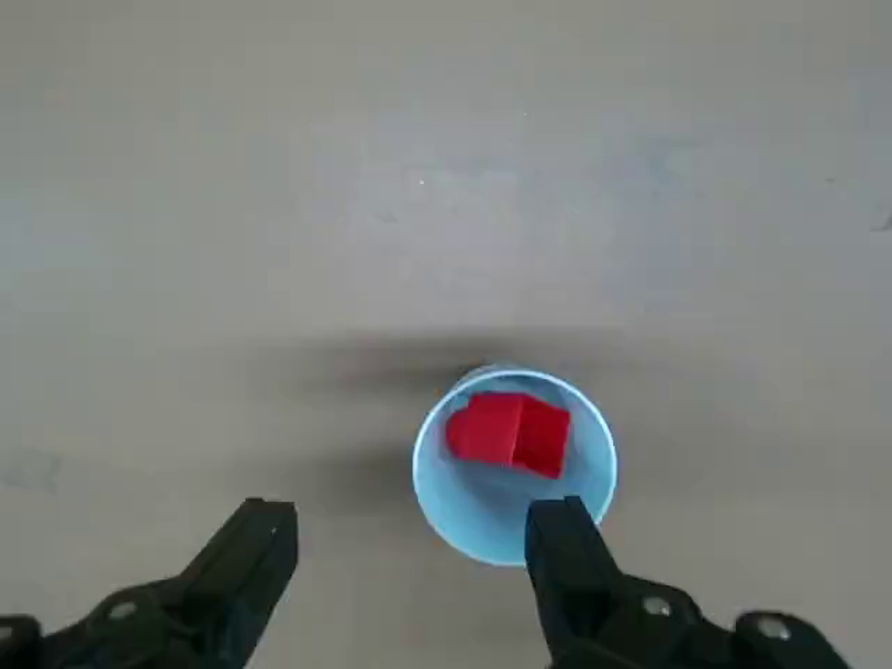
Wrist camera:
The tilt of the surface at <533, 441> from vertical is 84 degrees.
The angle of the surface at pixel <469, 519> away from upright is 8 degrees.
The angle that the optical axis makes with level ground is 84 degrees.
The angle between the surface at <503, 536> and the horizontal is 85 degrees.
